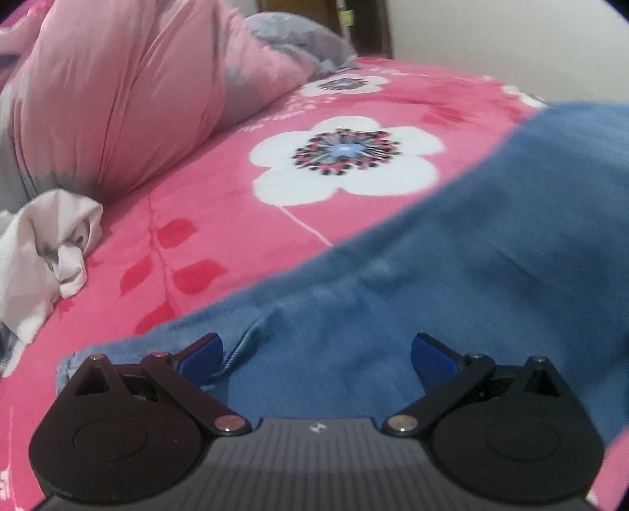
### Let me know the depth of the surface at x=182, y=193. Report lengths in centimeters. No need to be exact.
about 35 cm

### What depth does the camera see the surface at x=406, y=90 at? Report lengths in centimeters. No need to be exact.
about 52 cm

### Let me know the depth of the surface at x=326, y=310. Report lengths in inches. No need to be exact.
about 7 in

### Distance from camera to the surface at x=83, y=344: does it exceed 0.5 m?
no

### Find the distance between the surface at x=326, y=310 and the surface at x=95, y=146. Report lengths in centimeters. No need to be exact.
about 38 cm

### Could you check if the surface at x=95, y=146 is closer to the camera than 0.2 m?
no

